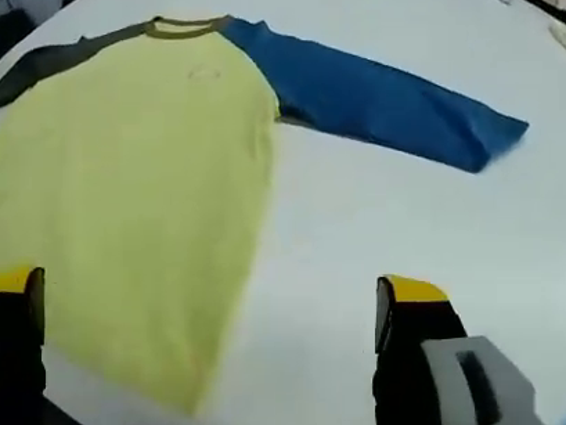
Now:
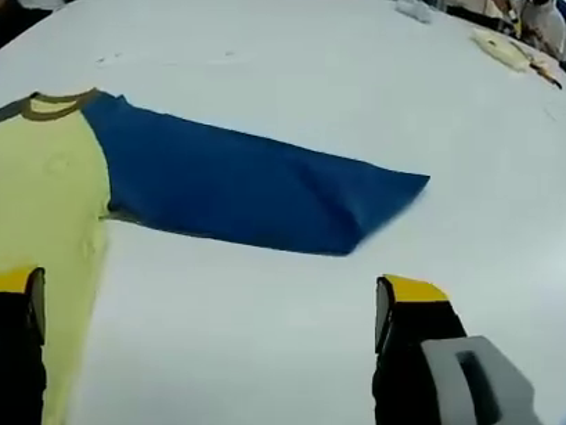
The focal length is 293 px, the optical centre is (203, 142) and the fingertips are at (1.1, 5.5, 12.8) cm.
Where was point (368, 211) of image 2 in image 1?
[488, 140]
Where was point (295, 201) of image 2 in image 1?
[434, 122]
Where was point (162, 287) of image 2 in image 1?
[341, 183]
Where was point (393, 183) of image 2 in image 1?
[502, 123]
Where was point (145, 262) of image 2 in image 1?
[322, 161]
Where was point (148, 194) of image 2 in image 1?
[314, 102]
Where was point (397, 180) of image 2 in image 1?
[505, 121]
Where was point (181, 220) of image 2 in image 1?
[349, 127]
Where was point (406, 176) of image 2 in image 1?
[510, 120]
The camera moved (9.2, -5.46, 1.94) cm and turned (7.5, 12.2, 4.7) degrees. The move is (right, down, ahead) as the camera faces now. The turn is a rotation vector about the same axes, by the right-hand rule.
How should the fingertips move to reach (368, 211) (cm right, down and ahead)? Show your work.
Same point in image 1: (488, 140)
Lens distortion: too large to triangulate
Estimated depth ≈ 21.6 cm
Right of the camera ≈ 14.0 cm
Down from the camera ≈ 5.9 cm
From the fingertips = (right, down, depth) − fingertips = (14.0, 5.9, 21.6) − (1.1, 5.5, 12.8) = (12.9, 0.4, 8.8) cm
Would closing now pinch that exact spot? no
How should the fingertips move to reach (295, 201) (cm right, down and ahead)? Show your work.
Same point in image 1: (434, 122)
Lens distortion: too large to triangulate
Estimated depth ≈ 23.9 cm
Right of the camera ≈ 7.9 cm
Down from the camera ≈ 5.0 cm
From the fingertips = (right, down, depth) − fingertips = (7.9, 5.0, 23.9) − (1.1, 5.5, 12.8) = (6.8, -0.5, 11.1) cm
Would closing now pinch that exact spot? no
